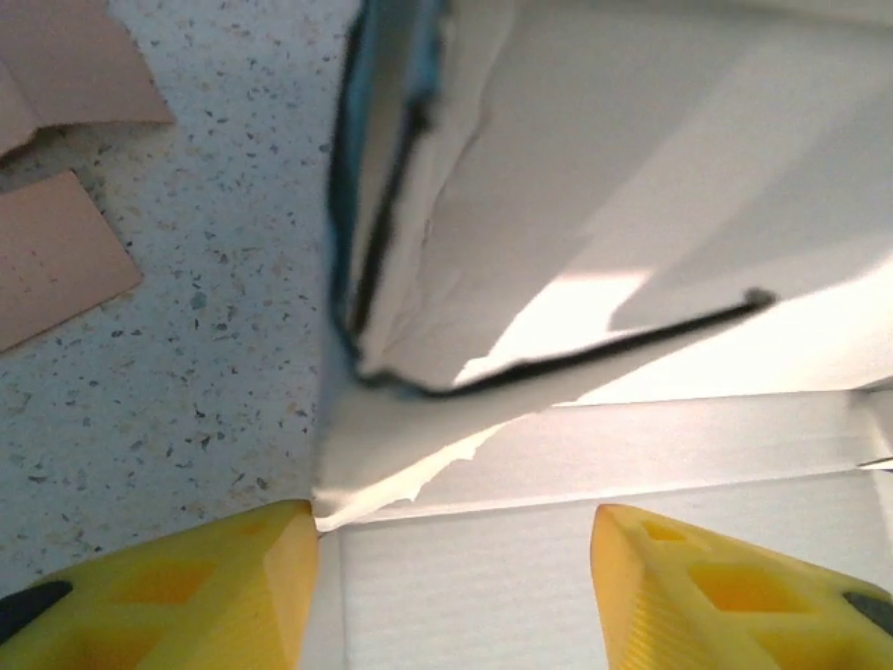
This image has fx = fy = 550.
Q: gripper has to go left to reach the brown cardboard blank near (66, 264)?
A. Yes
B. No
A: A. Yes
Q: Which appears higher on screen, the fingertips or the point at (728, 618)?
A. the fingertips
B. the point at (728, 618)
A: A. the fingertips
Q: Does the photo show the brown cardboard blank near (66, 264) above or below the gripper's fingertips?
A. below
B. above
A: B. above
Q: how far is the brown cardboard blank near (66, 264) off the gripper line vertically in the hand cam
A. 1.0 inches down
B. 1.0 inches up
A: B. 1.0 inches up
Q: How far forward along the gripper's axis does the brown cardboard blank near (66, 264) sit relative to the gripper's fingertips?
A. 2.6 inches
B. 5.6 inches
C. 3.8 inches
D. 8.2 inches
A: A. 2.6 inches
